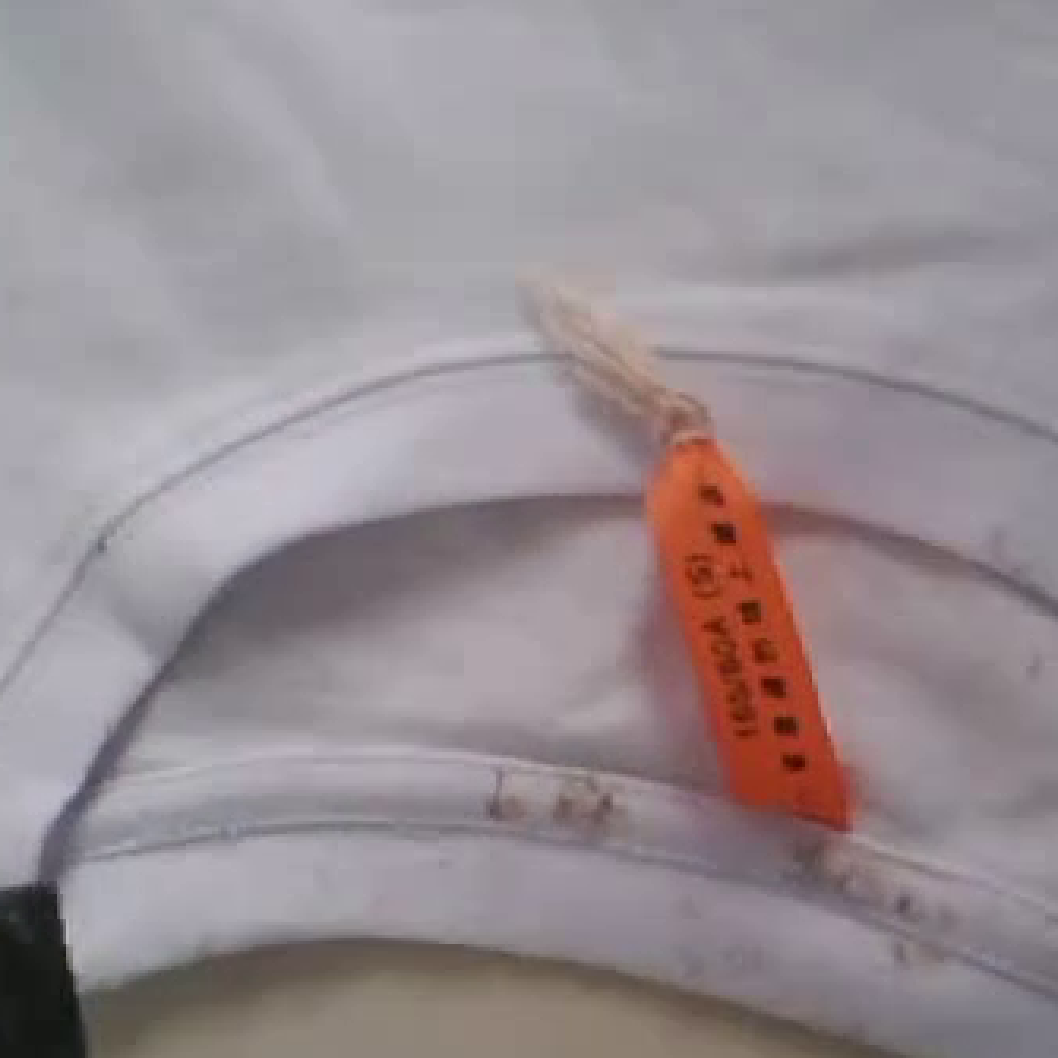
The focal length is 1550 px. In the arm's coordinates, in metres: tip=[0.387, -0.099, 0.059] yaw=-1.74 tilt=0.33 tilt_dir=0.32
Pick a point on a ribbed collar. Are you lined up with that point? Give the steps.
Ribbed collar: at (604, 866)
Spot straight below the gripper: (769, 790)
Gap right in the image ≈ -0.022 m
Gap up in the image ≈ -0.013 m
Image right, in the arm's axes = (cos(yaw), sin(yaw)) = (cos(-1.74), sin(-1.74)) = (-0.168, -0.986)
Image up, in the arm's axes = (-sin(yaw), cos(yaw)) = (0.986, -0.168)
Move = gap right × image right + gap up × image up = -0.022 × (-0.168, -0.986) + (-0.013) × (0.986, -0.168) = (-0.009, 0.024) m
Goal = tip + move = (0.387, -0.099) + (-0.009, 0.024) = (0.378, -0.075) m
Distance to move = √((-0.009)² + 0.024²) = 0.026 m
Lined up (within 0.02 m)? 0.026 ≥ 0.02, so no
